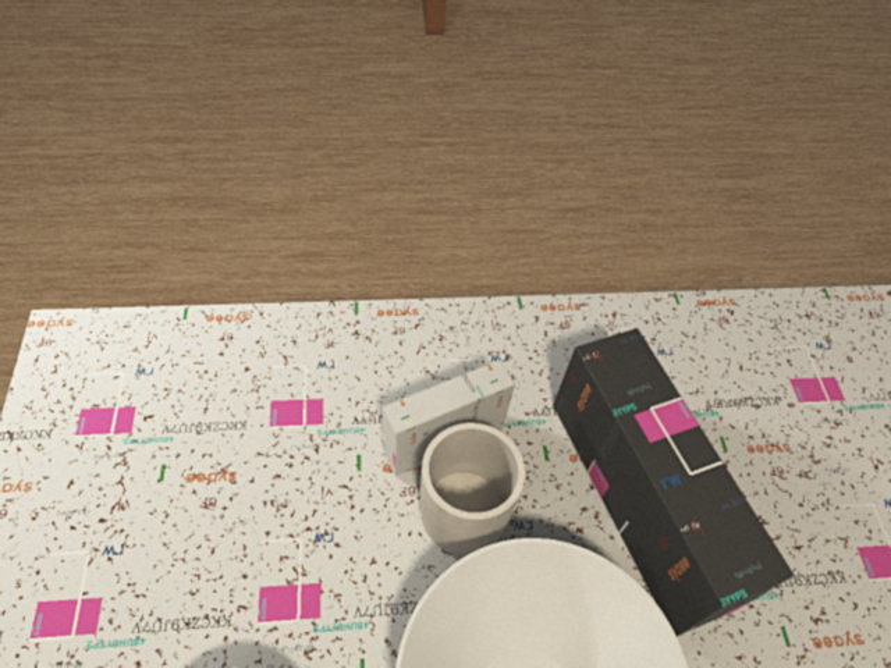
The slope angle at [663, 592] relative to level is 90°.
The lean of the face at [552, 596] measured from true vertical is 37°.
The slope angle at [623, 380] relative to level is 0°.
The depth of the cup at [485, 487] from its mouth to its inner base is 0.080 m.
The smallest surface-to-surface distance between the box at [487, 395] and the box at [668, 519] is 0.052 m.
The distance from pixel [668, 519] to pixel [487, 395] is 0.157 m.
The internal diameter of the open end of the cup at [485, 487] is 0.065 m.
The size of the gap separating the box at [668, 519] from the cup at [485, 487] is 0.075 m.
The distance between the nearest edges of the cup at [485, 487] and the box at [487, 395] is 0.014 m.
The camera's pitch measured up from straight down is 34°.
